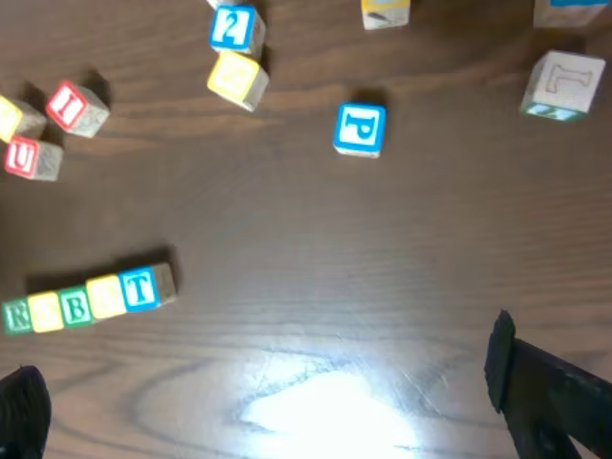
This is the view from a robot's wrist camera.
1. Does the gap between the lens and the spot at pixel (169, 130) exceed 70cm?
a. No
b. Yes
a
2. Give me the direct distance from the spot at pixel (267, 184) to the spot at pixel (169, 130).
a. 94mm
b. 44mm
a
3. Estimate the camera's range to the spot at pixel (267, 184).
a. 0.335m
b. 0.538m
a
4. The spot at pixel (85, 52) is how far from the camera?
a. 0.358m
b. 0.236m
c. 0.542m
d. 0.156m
a
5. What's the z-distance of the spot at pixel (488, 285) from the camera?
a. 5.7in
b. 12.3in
b
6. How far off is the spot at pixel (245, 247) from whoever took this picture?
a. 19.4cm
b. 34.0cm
b
